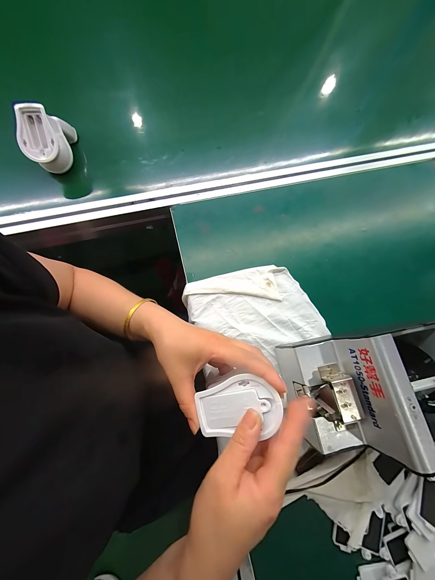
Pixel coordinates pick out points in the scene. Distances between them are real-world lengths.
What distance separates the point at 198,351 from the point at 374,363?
0.605ft

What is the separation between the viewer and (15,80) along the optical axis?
77.7cm

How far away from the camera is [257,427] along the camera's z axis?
0.19 meters

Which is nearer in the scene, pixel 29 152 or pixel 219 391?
pixel 219 391

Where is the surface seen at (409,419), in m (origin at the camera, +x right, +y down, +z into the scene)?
(0.180, 0.122, 0.197)

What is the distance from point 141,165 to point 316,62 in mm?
948

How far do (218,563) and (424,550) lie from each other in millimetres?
299

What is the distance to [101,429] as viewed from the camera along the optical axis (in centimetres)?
19.3

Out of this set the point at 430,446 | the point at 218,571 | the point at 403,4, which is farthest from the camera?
the point at 403,4

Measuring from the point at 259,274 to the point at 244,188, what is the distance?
187 mm

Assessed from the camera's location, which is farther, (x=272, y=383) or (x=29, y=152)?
(x=29, y=152)

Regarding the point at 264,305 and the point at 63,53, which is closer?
the point at 264,305

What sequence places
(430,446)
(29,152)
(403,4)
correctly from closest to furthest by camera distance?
1. (430,446)
2. (29,152)
3. (403,4)

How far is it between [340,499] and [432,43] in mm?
1932

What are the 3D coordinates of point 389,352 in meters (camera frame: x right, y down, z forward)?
(0.174, 0.063, 0.213)

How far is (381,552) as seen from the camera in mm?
277

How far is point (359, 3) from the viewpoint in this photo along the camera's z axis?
82.9 cm

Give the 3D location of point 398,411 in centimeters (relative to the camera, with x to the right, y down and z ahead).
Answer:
(17.4, 11.7, 20.2)

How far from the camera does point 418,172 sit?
46.0cm

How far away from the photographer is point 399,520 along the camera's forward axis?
276 mm

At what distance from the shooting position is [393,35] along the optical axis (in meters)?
1.00

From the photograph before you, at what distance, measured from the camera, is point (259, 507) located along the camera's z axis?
0.538 ft

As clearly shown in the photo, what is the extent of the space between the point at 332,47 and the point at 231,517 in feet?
5.07
